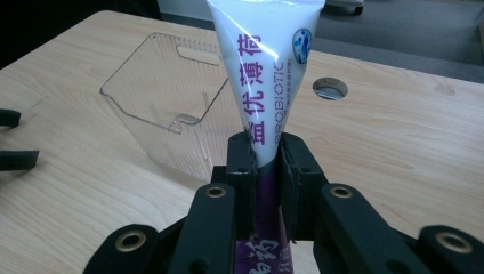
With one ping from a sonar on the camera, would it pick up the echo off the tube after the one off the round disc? no
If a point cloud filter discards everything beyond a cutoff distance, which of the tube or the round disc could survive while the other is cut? the tube
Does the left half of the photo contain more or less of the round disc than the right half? less
